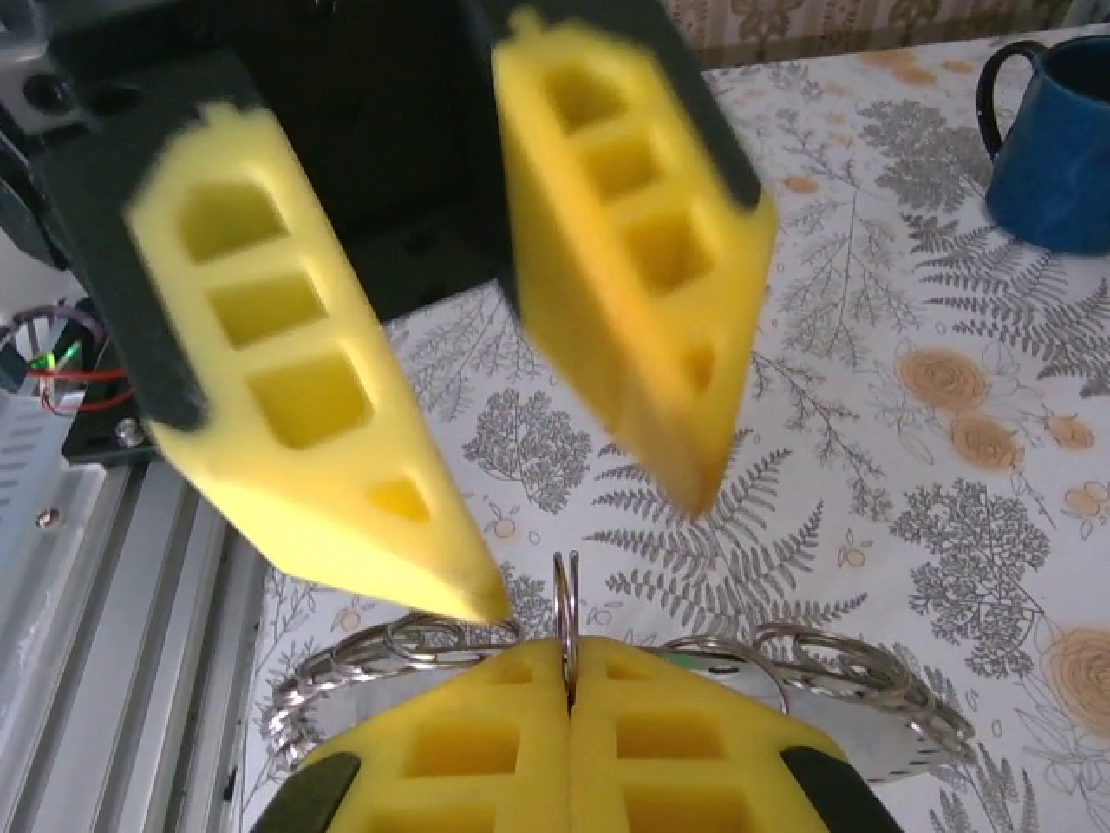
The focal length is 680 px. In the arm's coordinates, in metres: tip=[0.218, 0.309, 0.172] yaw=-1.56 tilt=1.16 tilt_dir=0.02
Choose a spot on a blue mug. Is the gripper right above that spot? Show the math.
Blue mug: at (1050, 183)
Where the gripper would land: below the image
Offset right in the image ~ 0.260 m
Offset up in the image ~ 0.290 m
Image right, in the arm's axes = (cos(yaw), sin(yaw)) = (cos(-1.56), sin(-1.56)) = (0.011, -1.000)
Image up, in the arm's axes = (-sin(yaw), cos(yaw)) = (1.000, 0.011)
Move = offset right * image right + offset up * image up = 0.260 * (0.011, -1.000) + 0.290 * (1.000, 0.011) = (0.293, -0.257) m
New position = tip + move = (0.218, 0.309) + (0.293, -0.257) = (0.511, 0.052) m
Length of the move = sqrt(0.293**2 + (-0.257)**2) = 0.390 m
Lined up (within 0.02 m)? 0.390 >= 0.02, so no
